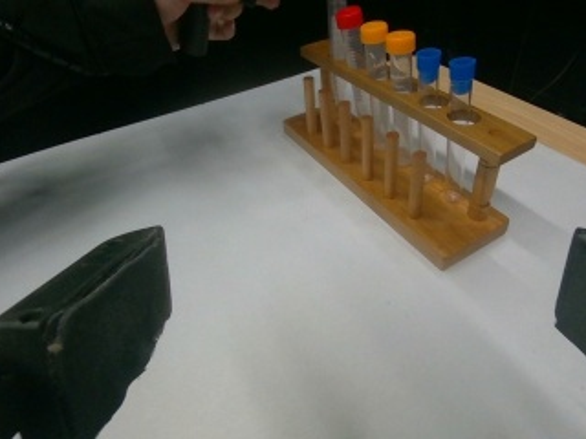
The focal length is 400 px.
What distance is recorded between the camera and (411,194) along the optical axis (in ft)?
0.93

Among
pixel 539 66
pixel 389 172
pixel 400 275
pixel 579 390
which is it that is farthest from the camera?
pixel 539 66

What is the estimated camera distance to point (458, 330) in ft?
0.79

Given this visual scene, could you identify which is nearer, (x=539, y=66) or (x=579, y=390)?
(x=579, y=390)

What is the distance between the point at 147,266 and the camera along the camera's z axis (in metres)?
0.08

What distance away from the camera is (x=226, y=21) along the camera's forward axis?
35.1 centimetres

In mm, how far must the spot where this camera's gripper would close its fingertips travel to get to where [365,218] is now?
219

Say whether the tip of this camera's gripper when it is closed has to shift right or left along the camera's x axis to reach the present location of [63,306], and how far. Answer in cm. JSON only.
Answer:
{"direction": "left", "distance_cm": 5.1}

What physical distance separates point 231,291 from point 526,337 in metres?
0.19

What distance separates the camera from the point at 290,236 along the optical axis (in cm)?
32.0

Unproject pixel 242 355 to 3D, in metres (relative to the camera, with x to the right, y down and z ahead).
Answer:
(-0.031, 0.084, 0.248)

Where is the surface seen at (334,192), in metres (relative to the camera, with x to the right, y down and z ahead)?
(0.037, -0.024, 0.354)

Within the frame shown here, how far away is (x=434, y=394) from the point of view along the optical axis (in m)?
0.21

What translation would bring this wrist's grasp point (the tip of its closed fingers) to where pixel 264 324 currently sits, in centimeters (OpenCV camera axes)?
(-3.5, 6.2, 15.1)

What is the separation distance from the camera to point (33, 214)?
1.241 ft

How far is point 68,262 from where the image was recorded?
327mm

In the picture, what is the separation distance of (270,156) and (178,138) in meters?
0.12

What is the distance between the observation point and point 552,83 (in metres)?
1.31

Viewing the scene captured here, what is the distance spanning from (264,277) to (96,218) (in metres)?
0.17

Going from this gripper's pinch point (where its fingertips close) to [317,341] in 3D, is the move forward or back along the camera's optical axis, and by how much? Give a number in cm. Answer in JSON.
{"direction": "forward", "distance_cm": 13.8}

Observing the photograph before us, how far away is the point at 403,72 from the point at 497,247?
14.9 cm

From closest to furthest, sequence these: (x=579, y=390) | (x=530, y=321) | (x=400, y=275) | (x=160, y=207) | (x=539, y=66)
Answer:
1. (x=579, y=390)
2. (x=530, y=321)
3. (x=400, y=275)
4. (x=160, y=207)
5. (x=539, y=66)

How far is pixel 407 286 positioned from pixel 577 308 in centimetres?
19.9

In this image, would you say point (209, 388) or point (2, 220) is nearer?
point (209, 388)

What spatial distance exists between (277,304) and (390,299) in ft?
0.25

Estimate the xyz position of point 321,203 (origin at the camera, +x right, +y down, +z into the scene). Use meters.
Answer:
(0.025, -0.014, 0.345)

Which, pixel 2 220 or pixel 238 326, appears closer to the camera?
pixel 238 326
